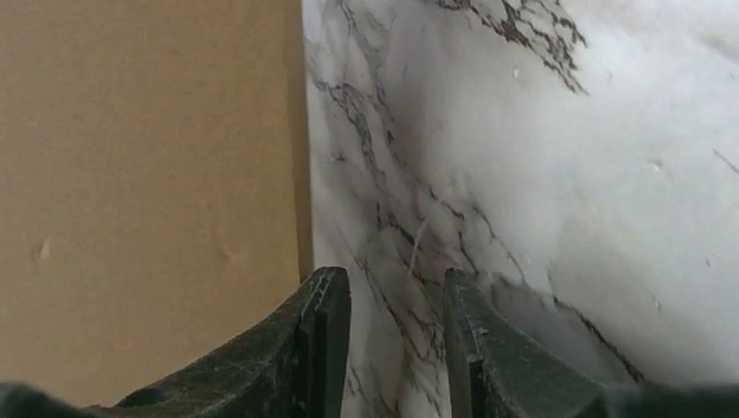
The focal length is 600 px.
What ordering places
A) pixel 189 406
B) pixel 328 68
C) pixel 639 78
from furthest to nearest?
pixel 328 68 > pixel 639 78 > pixel 189 406

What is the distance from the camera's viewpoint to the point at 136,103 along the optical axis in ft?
0.435

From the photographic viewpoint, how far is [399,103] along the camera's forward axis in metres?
0.185

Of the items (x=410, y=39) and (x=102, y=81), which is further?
(x=410, y=39)

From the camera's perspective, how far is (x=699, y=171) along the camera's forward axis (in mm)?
99

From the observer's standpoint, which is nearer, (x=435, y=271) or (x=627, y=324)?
(x=627, y=324)

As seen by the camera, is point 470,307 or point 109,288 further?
point 109,288

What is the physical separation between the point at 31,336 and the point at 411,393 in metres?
0.106

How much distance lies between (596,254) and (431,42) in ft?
0.259

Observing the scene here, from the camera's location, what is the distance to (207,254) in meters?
0.139

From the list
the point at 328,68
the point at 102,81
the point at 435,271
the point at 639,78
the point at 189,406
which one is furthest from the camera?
the point at 328,68

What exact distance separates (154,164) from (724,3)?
4.50 inches

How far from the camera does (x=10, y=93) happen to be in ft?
0.433

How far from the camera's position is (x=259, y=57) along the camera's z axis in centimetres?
12.7

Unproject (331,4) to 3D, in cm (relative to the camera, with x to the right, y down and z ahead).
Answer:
(-1.4, -7.5, 22.3)

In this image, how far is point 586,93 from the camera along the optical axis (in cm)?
12.0

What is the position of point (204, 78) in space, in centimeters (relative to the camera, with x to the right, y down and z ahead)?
(-3.5, -2.8, 13.0)

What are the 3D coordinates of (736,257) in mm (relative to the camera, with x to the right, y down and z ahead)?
(60, 8, 94)

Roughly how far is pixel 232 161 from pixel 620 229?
8.2 cm

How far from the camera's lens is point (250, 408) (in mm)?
71

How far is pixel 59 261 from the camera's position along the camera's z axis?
0.138 meters

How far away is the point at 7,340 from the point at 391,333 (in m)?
0.106

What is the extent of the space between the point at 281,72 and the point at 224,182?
0.089ft
